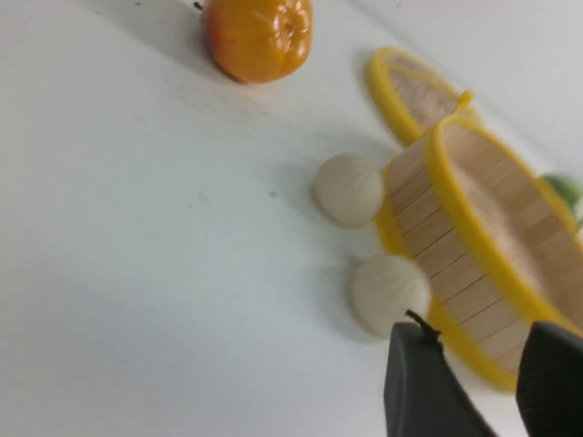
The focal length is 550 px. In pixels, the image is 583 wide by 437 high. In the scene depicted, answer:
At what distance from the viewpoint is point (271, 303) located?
28.8 cm

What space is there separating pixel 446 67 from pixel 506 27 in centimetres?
9.3

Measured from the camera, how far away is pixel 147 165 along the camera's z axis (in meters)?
0.290

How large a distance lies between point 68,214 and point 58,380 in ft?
0.254

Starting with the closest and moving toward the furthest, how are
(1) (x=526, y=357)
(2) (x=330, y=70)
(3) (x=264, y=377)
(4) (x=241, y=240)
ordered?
1. (1) (x=526, y=357)
2. (3) (x=264, y=377)
3. (4) (x=241, y=240)
4. (2) (x=330, y=70)

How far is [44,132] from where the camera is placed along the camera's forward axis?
0.258 metres

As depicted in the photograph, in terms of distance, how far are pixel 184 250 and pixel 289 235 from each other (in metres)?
0.085

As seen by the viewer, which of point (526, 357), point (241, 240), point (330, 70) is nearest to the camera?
point (526, 357)

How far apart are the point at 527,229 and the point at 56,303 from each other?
18.44 inches

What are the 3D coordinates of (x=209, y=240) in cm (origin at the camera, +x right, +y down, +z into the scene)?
(-4.3, 1.2, 28.6)

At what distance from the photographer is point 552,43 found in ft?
2.686

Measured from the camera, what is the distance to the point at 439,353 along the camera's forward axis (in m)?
0.101

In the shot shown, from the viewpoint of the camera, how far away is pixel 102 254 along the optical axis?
0.235 metres

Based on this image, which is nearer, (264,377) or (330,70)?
(264,377)

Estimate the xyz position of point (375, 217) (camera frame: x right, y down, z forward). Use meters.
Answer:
(0.064, -0.001, 0.425)

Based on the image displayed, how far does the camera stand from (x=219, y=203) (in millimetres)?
310

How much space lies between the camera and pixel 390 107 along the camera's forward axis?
558mm

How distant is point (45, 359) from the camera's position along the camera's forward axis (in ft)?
0.625

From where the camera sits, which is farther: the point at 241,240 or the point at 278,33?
the point at 278,33

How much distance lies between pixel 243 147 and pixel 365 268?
0.112m

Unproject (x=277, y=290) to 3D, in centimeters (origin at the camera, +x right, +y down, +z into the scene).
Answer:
(-0.7, 3.9, 29.7)

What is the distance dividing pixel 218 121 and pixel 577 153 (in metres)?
0.803

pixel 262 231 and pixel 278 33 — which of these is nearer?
pixel 262 231
